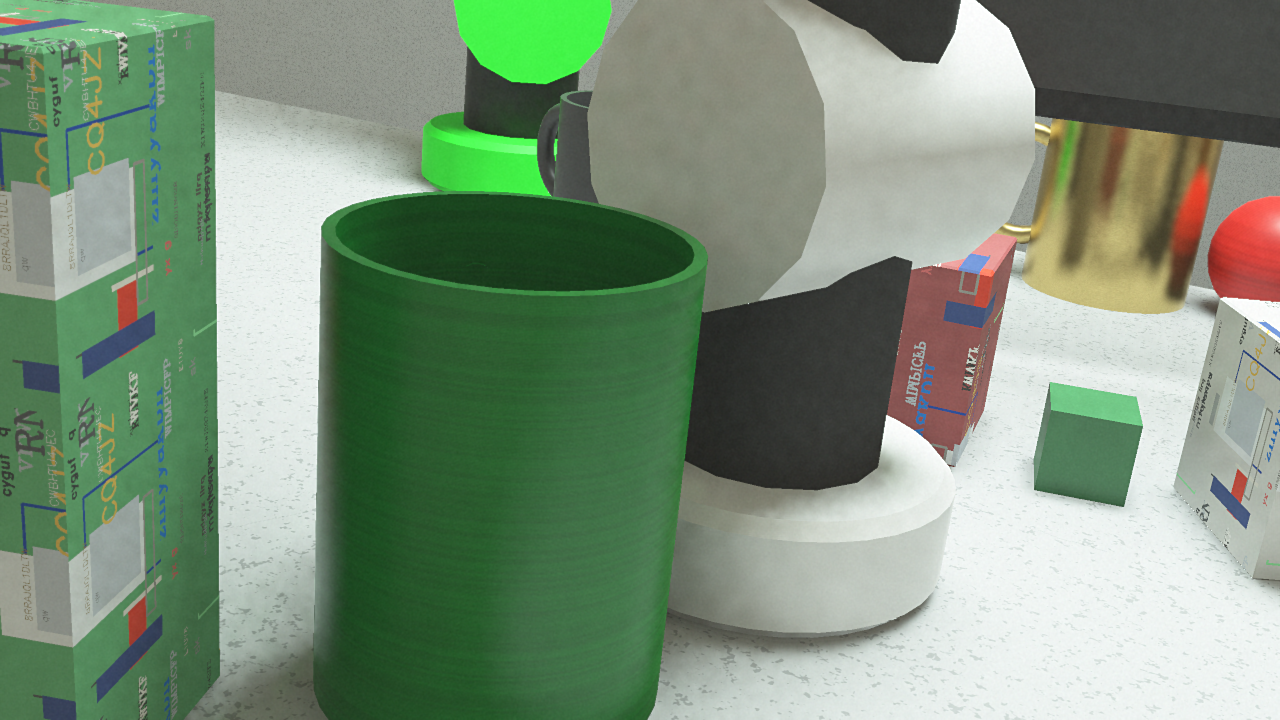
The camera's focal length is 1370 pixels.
1. Based on this photo, what's the distance between the block at (1087, 444) and the mug at (499, 455)?
(a) 26.7 centimetres
(b) 40.6 centimetres
a
2. How much is the distance from pixel (367, 539) to pixel (745, 378)?
(a) 17.9 centimetres
(b) 26.5 centimetres
(c) 12.1 centimetres
(d) 39.3 centimetres
c
3. Need depth of the mug at (499, 455) from the camera.
(a) 56.8 centimetres
(b) 6.5 centimetres
(c) 27.5 centimetres
(d) 13.3 centimetres
c
4. Pixel (367, 539) — depth?
(a) 60.5 centimetres
(b) 29.1 centimetres
b
5. What's the distance from my viewpoint to the block at (1087, 444)?
(a) 179.5 centimetres
(b) 91.9 centimetres
(c) 24.1 centimetres
(d) 47.0 centimetres
d
6. Is pixel (1063, 131) less than 30 centimetres from the camera?
(a) Yes
(b) No
b
